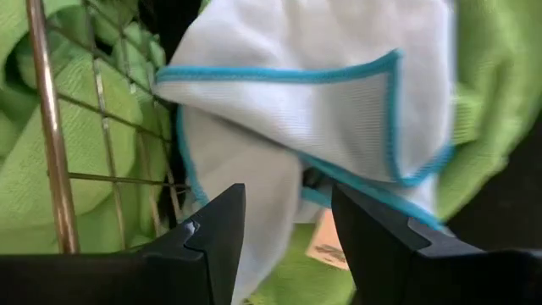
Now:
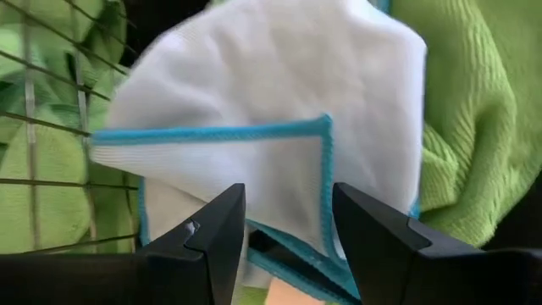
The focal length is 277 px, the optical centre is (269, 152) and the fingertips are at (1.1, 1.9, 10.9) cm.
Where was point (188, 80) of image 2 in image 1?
[254, 25]
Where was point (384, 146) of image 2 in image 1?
[423, 91]
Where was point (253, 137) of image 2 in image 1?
[319, 80]
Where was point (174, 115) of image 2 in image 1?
[239, 56]
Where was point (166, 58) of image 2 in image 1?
[237, 5]
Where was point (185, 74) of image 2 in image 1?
[252, 19]
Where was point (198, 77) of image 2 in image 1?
[263, 24]
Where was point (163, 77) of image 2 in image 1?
[232, 20]
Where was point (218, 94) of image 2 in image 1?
[279, 41]
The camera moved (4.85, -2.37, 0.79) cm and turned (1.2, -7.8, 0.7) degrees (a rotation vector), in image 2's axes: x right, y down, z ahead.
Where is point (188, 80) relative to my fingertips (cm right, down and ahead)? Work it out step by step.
Match in image 1: (254, 25)
Lens distortion: small
With the camera's turn undone = (254, 25) rotated by (-1.2, 7.8, -0.7) degrees = (290, 32)
Shift in x = 290 - 188 = 102 px
Pixels from centre = 290 - 269 = 21 px
Depth = (focal length * move right - pixels from centre * move ahead) / shift = (277 * 4.85 - 21 * 0.79) / 102 = (1343.45 - 16.59) / 102 = 1326.86 / 102 = 13.0 cm
Right of the camera = (x - centre x) * depth / focal length = (188 - 269) * 13.0 / 277 = -3.8 cm
Down from the camera = (y - centre y) * depth / focal length = (80 - 152) * 13.0 / 277 = -3.4 cm
Offset = (right, down, depth) - fingertips = (-3.8, -3.4, 13.0) - (1.1, 1.9, 10.9) = (-4.9, -5.3, 2.1) cm
Between the fingers? no
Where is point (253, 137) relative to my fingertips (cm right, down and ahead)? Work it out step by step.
Match in image 1: (319, 80)
Lens distortion: small
With the camera's turn undone = (319, 80) rotated by (-1.2, 7.8, -0.7) degrees = (358, 83)
Shift in x = 358 - 253 = 105 px
Pixels from centre = 358 - 269 = 89 px
Depth = (focal length * move right - pixels from centre * move ahead) / shift = (277 * 4.85 - 89 * 0.79) / 105 = (1343.45 - 70.31) / 105 = 1273.14 / 105 = 12.1 cm
Right of the camera = (x - centre x) * depth / focal length = (253 - 269) * 12.1 / 277 = -0.7 cm
Down from the camera = (y - centre y) * depth / focal length = (137 - 152) * 12.1 / 277 = -0.7 cm
Offset = (right, down, depth) - fingertips = (-0.7, -0.7, 12.1) - (1.1, 1.9, 10.9) = (-1.8, -2.6, 1.2) cm
Between the fingers? no
